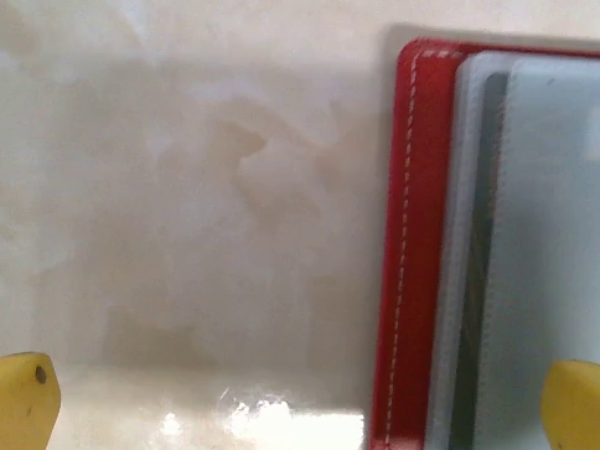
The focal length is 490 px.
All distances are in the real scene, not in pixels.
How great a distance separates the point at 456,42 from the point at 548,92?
2.2 cm

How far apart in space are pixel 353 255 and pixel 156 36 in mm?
66

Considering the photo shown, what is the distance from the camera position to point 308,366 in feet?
0.377

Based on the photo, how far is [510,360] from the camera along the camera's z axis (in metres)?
0.108

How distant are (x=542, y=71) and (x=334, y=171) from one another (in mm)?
48

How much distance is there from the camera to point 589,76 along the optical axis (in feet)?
0.326

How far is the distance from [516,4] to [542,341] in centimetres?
7.4

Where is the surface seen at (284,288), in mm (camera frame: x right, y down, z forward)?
(-4, 14, 113)

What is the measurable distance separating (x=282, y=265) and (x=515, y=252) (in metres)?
0.051

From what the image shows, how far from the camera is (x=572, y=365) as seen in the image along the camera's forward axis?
0.089m

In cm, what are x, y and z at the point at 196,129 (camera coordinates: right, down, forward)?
(-2.3, -2.1, 10.8)

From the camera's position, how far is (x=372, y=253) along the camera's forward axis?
0.112 meters

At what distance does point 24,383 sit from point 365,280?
0.231 ft

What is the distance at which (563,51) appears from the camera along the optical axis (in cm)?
10.7

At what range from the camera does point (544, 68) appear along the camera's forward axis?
10.0 centimetres

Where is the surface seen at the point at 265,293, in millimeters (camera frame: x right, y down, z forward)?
(-8, 16, 113)

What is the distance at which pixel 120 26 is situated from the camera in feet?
0.347

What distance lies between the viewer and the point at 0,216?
11.1 cm
